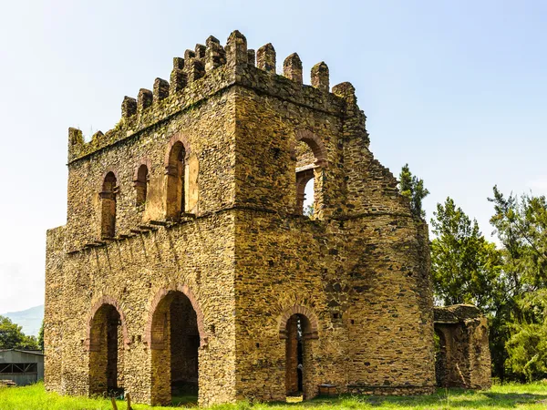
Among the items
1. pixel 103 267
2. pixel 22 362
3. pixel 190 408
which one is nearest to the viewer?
pixel 190 408

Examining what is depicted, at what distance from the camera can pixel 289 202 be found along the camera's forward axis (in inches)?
687

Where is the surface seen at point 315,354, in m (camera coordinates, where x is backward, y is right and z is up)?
(-17.11, 1.16, -4.11)

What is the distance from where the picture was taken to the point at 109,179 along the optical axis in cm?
2244

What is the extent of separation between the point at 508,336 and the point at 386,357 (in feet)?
51.7

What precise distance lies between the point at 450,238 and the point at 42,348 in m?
35.9

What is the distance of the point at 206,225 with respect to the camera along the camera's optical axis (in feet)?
55.8

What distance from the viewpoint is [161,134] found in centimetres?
1948

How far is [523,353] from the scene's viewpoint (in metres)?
27.8

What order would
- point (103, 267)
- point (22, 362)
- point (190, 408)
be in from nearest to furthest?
point (190, 408) → point (103, 267) → point (22, 362)

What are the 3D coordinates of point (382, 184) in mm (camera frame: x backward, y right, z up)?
(-18531, 3235, 609)

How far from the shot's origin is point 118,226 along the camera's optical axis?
21.2 m

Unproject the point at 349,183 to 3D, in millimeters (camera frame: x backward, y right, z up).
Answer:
(-18875, 2303, 648)

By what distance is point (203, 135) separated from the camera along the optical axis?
17.7 metres

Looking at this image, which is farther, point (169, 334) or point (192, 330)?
point (192, 330)

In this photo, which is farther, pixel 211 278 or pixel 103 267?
pixel 103 267

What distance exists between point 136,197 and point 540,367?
19.3m

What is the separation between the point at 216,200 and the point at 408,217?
5765 mm

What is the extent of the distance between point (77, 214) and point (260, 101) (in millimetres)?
10015

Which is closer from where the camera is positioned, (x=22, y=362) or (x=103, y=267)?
(x=103, y=267)

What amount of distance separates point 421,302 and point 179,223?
7339 mm

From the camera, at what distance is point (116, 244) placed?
20906mm

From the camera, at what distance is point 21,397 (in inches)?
888
